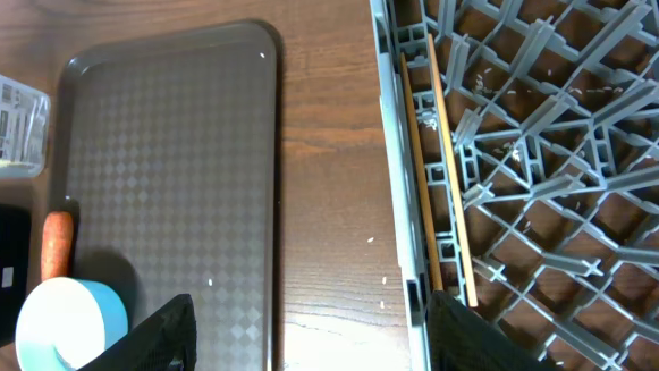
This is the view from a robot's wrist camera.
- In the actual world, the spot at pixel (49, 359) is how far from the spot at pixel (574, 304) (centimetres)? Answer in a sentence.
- The 3D distance between the spot at pixel (49, 359) and the spot at pixel (574, 304) comes to 52.8 cm.
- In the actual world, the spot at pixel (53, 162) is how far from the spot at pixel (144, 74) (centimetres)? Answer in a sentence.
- The 3D distance between the spot at pixel (53, 162) and the spot at pixel (144, 74) comes to 16.8 cm.
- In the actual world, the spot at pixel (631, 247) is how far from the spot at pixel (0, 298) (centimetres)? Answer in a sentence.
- The 3D distance between the spot at pixel (631, 247) and the spot at pixel (0, 298) comes to 62.9 cm.
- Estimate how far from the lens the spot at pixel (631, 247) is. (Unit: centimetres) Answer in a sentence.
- Seen from the camera, the spot at pixel (631, 247) lies at a depth of 27.6 cm.
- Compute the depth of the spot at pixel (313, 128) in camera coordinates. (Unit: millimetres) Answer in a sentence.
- Seen from the camera, the spot at pixel (313, 128) lies at a depth of 378 mm.
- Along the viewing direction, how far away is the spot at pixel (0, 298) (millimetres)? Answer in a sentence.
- In this image, the depth of the spot at pixel (0, 298) is roughly 412 mm.
